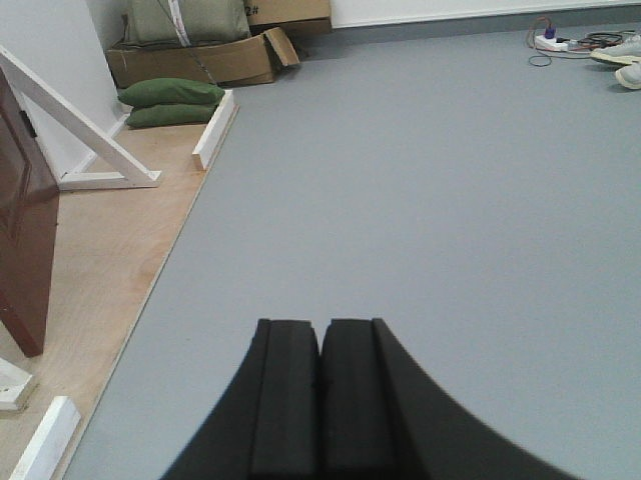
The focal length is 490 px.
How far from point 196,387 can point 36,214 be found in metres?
0.86

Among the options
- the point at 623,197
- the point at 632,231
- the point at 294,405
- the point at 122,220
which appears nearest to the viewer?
the point at 294,405

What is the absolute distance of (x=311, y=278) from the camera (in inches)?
57.41

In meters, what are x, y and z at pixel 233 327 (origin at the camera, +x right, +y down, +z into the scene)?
(-0.230, 0.281, 1.335)

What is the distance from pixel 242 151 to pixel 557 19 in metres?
2.15

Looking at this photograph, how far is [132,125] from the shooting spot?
2401mm

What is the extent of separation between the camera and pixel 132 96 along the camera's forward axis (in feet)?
7.75

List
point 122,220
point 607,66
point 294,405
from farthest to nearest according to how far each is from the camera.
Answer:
point 607,66
point 122,220
point 294,405

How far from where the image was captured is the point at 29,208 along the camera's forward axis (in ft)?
5.13

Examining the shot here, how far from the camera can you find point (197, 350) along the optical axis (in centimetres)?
128.5

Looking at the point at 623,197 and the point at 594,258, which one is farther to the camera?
the point at 623,197

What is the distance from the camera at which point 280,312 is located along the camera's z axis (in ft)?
4.38

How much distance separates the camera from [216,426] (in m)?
0.10

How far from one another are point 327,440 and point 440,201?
1665mm

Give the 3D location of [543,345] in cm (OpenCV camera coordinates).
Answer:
(52.8, 28.9, 117.7)

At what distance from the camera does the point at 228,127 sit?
235.8cm

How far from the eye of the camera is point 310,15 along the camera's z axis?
109.94 inches

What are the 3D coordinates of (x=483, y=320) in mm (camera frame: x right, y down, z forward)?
(414, 246, 1259)

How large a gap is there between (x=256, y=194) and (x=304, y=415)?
5.859ft

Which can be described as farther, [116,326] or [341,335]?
[116,326]

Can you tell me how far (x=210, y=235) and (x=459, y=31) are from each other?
7.331ft

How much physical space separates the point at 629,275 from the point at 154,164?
1.75 metres

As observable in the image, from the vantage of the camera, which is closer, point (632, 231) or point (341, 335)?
point (341, 335)
